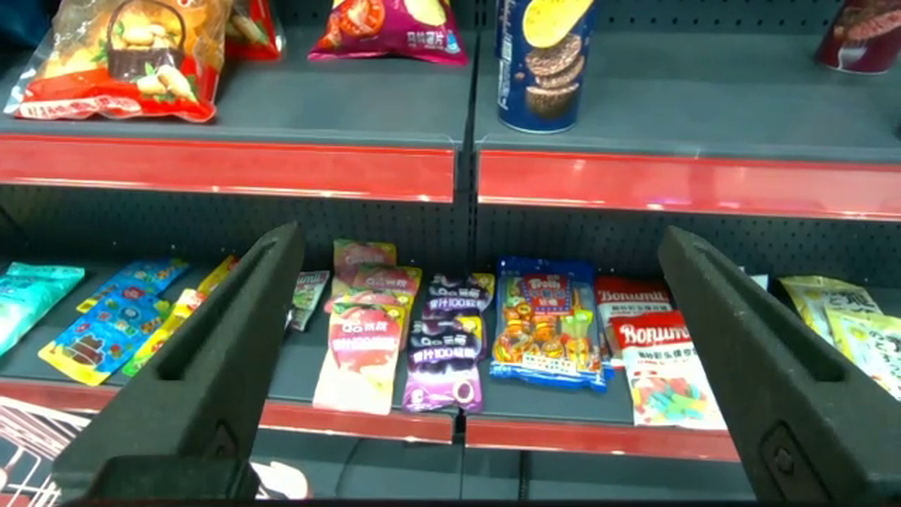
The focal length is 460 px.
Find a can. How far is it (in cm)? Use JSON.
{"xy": [545, 41], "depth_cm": 31.5}
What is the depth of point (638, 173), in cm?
33.5
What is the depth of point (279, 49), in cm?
49.2
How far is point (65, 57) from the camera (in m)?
0.379
